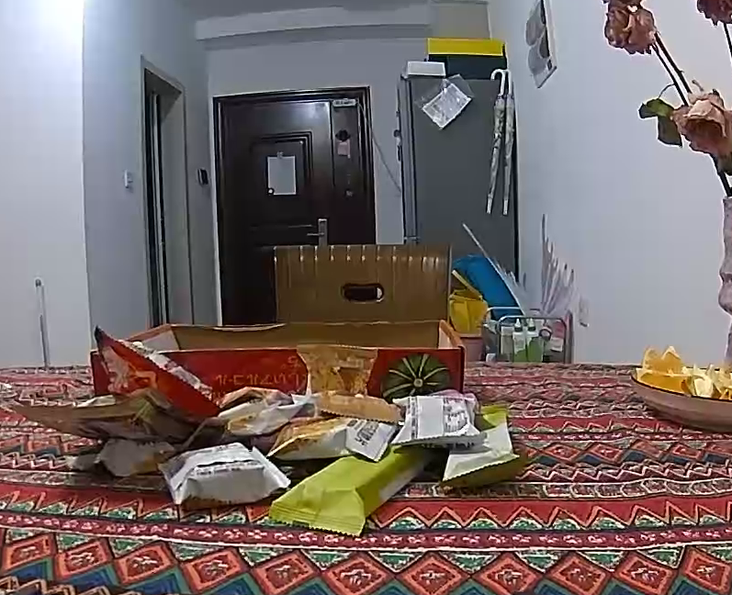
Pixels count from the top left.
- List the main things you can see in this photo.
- Wrapped snacks, box, patterned tablecloth, chair, door, fridge, flowers, bowl
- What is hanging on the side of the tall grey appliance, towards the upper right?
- Folded umbrellas
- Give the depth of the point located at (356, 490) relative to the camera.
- 37 centimetres
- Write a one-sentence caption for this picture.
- A pile of packaged items lies on a colourful patterned surface in a room with pale walls.
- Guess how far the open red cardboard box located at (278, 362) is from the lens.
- 57 centimetres
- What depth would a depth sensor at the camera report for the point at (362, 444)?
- 42 centimetres
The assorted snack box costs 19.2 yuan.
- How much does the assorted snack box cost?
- The assorted snack box costs 19.2 yuan.
